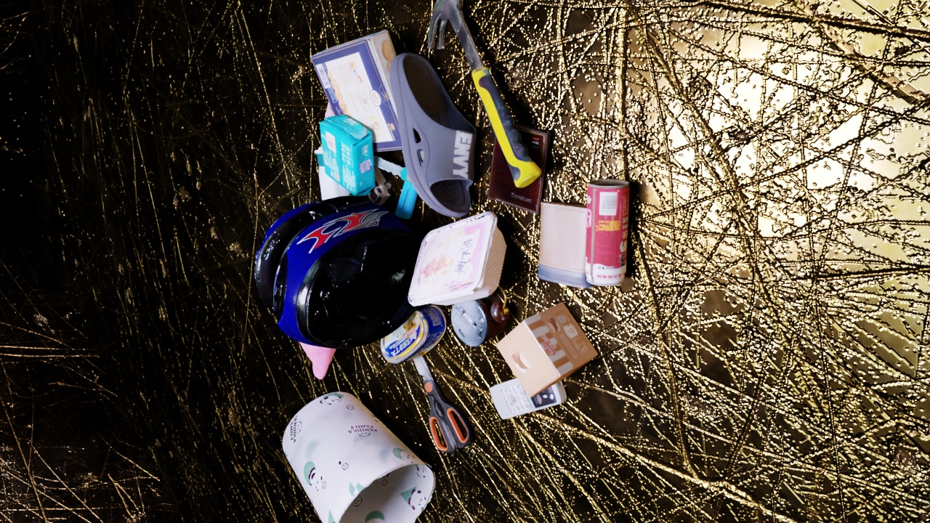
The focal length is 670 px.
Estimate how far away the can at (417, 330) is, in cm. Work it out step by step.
Edge pixels: (386, 360), (443, 313)
Actual size across the line of sight: about 13.4 cm
Size in pixels = sqrt((443 - 386)^2 + (360 - 313)^2) = 74 px
Distance from the camera = focal length * actual size / size in pixels = 670 * 13.4 / 74 = 121.3 cm
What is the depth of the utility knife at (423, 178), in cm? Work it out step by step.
Edge pixels: (375, 164), (470, 164)
Actual size across the line of sight: about 16.0 cm
Size in pixels = 470 - 375 = 95 px
Distance from the camera = focal length * actual size / size in pixels = 670 * 16.0 / 95 = 112.8 cm
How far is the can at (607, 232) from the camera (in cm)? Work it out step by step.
Edge pixels: (608, 179), (605, 285)
Actual size across the line of sight: about 13.9 cm
Size in pixels = sqrt((608 - 605)^2 + (285 - 179)^2) = 106 px
Distance from the camera = focal length * actual size / size in pixels = 670 * 13.9 / 106 = 87.9 cm
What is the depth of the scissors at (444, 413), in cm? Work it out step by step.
Edge pixels: (423, 356), (454, 450)
Actual size across the line of sight: about 18.4 cm
Size in pixels = sqrt((454 - 423)^2 + (450 - 356)^2) = 99 px
Distance from the camera = focal length * actual size / size in pixels = 670 * 18.4 / 99 = 124.5 cm
